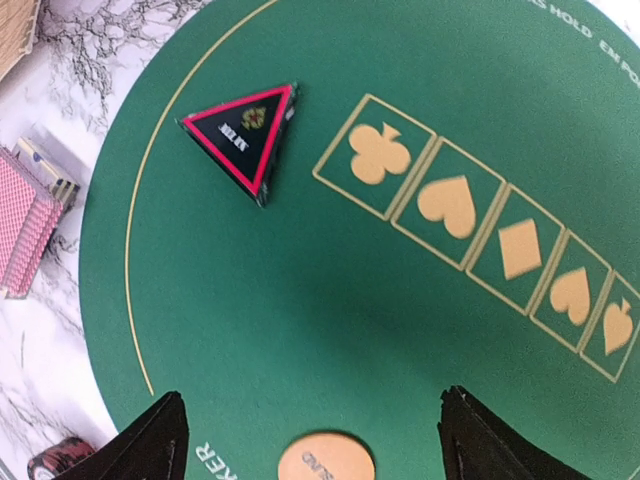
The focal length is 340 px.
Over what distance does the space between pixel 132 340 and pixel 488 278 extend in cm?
19.0

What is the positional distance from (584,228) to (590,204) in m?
0.02

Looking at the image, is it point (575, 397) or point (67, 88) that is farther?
point (67, 88)

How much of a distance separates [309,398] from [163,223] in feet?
0.38

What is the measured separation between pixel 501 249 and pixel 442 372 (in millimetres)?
69

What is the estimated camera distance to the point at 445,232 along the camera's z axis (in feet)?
0.53

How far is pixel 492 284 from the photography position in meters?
0.16

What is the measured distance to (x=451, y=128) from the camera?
0.17m

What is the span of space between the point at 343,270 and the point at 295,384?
0.06 metres

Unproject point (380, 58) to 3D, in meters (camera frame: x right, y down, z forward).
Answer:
(0.039, -0.102, 0.176)

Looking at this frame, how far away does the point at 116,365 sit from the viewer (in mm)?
163

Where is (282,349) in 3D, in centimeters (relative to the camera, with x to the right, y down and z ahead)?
(-1.4, 5.4, 15.9)

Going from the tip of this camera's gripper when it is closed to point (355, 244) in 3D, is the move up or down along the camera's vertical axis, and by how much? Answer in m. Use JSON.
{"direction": "up", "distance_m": 0.049}

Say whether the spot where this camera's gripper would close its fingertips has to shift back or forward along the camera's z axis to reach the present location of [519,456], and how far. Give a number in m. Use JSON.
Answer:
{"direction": "back", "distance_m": 0.040}

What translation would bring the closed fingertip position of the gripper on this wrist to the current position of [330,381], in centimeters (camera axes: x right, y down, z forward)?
(0.8, 1.7, 6.2)

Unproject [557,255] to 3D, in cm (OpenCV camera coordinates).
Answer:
(13.4, 1.0, 15.5)

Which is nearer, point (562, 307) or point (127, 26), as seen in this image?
point (562, 307)

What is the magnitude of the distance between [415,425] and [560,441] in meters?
0.10

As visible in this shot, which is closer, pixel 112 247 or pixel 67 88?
pixel 112 247

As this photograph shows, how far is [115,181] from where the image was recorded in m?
0.18

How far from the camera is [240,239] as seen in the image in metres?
0.17

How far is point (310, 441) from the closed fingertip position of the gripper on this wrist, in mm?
76

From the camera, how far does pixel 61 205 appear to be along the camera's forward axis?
0.521ft

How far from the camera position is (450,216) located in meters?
0.16

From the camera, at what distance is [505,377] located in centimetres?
14.9
